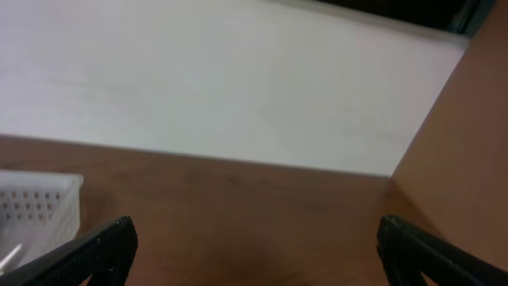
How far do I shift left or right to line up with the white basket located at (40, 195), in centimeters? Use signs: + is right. -30.0
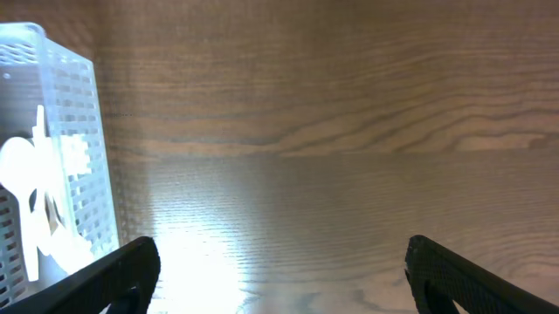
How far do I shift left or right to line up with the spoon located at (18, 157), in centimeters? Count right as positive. -28.4
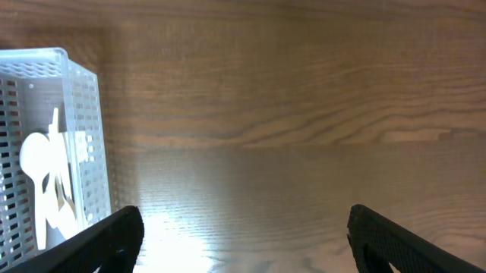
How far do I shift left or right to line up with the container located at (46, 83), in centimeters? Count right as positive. -27.7
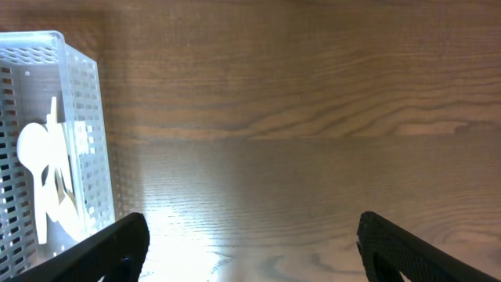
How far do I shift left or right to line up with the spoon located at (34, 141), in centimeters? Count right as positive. -28.7
